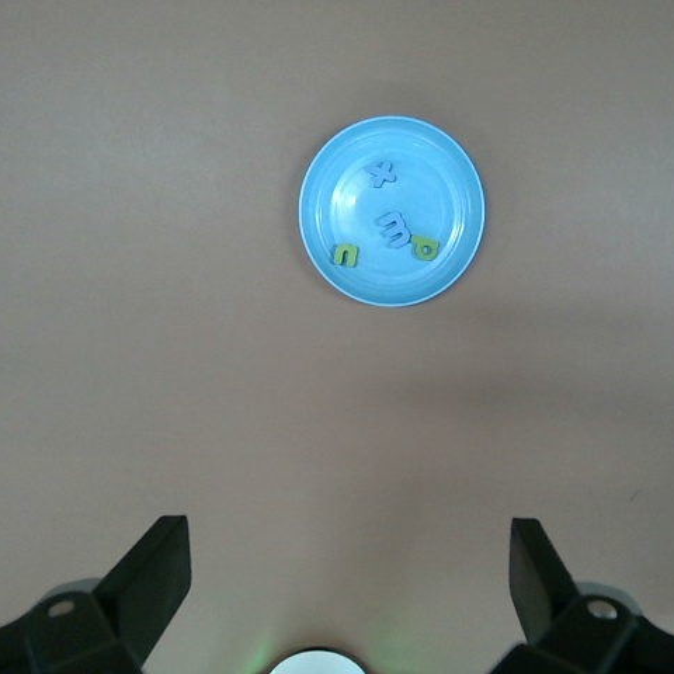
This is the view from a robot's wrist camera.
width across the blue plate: 20cm
